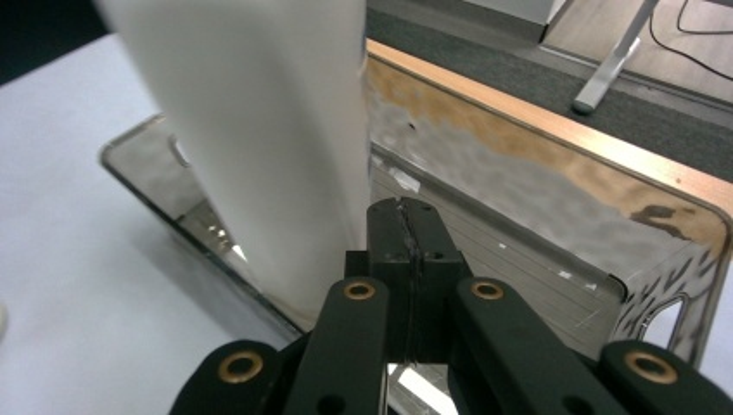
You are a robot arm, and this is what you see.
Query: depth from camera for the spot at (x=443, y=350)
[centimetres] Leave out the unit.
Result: 8.0
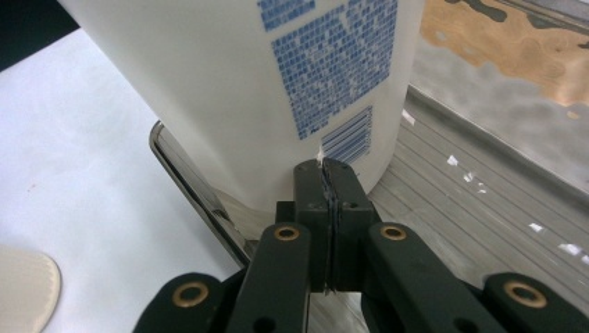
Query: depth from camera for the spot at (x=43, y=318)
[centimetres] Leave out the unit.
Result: 16.3
